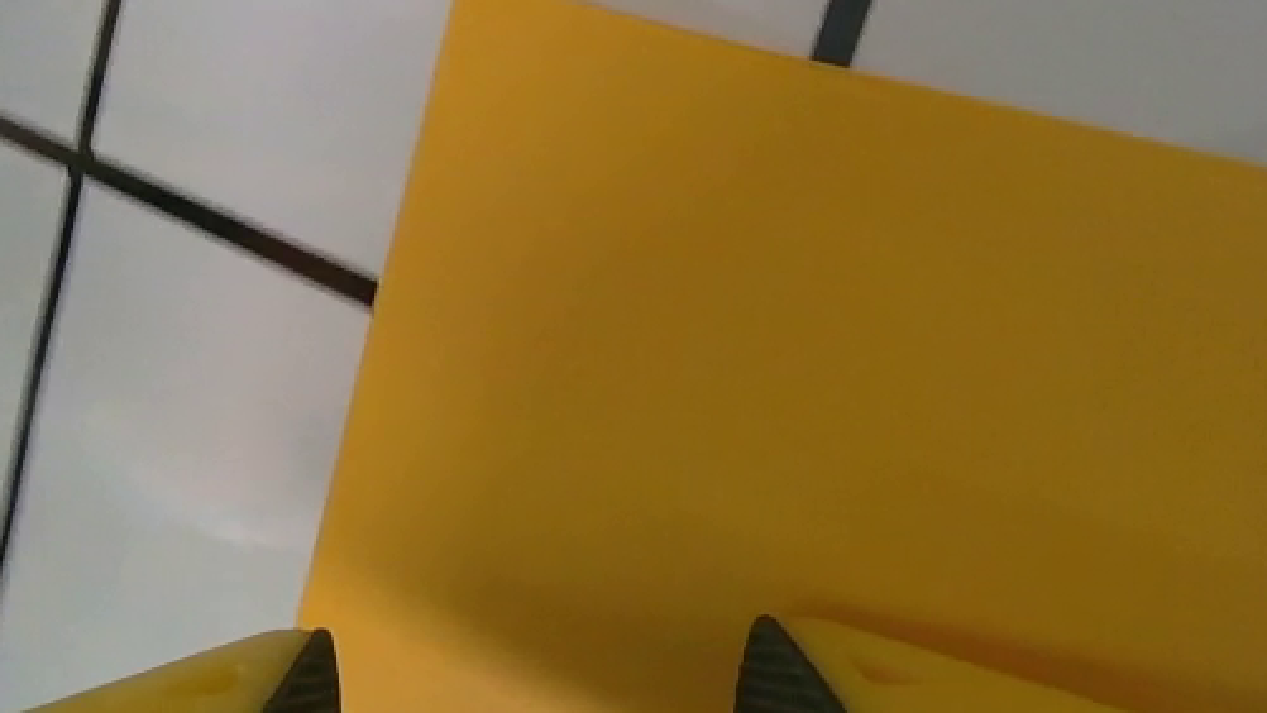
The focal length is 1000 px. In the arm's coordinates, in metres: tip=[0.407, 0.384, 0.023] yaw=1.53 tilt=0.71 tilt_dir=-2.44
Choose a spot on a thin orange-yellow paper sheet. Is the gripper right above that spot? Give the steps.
Thin orange-yellow paper sheet: pixel (747, 329)
Where the gripper would land: (587, 654)
Error right in the picture ≈ 0.018 m
Error up in the picture ≈ 0.032 m
Picture right, in the arm's axes = (cos(yaw), sin(yaw)) = (cos(1.53), sin(1.53)) = (0.041, 0.999)
Picture up, in the arm's axes = (-sin(yaw), cos(yaw)) = (-0.999, 0.041)
Move = error right × picture right + error up × picture up = 0.018 × (0.041, 0.999) + 0.032 × (-0.999, 0.041) = (-0.031, 0.019) m
Goal = tip + move = (0.407, 0.384) + (-0.031, 0.019) = (0.376, 0.403) m
Length of the move = √((-0.031)² + 0.019²) = 0.036 m
Lined up (within 0.02 m)? 0.036 ≥ 0.02, so no
